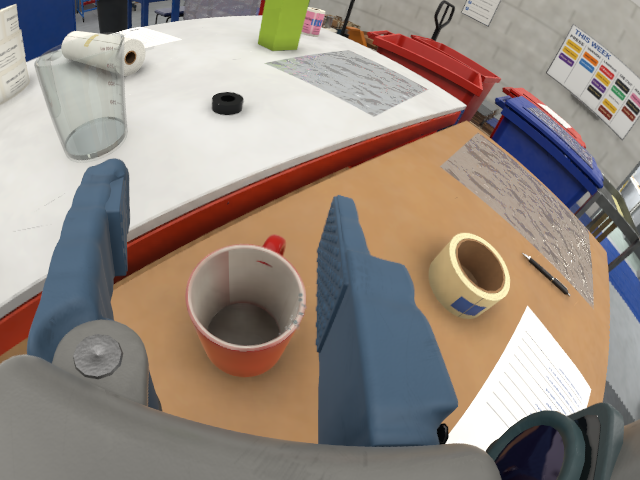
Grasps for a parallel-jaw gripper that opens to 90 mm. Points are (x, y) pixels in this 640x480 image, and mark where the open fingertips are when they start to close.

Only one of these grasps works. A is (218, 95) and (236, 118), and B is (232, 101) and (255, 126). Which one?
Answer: A

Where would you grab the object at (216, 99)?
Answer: [[205, 105], [248, 107]]

